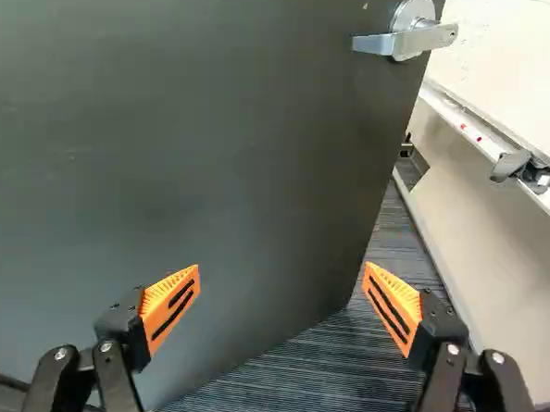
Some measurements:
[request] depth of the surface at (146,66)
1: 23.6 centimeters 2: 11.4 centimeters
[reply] 1: 23.6 centimeters
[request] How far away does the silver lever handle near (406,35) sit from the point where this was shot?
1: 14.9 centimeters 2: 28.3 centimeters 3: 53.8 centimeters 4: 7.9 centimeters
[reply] 2: 28.3 centimeters
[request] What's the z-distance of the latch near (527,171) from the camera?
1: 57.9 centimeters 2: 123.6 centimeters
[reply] 1: 57.9 centimeters
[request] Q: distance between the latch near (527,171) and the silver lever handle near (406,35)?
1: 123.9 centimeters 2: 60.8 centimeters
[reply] 2: 60.8 centimeters
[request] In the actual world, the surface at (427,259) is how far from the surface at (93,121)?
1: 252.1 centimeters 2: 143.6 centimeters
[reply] 2: 143.6 centimeters
